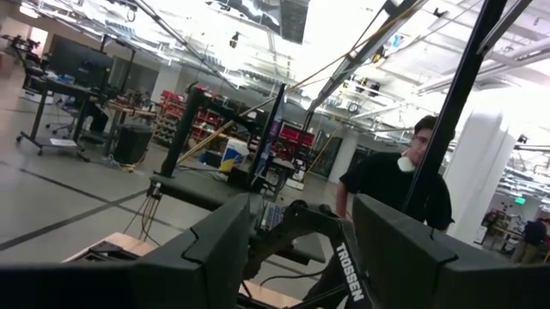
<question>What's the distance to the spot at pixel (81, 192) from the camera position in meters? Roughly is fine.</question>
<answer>around 2.9 m</answer>
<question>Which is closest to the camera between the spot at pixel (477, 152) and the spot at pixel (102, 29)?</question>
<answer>the spot at pixel (477, 152)</answer>
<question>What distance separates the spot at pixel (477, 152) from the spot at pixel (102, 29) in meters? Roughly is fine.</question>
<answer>around 6.0 m</answer>
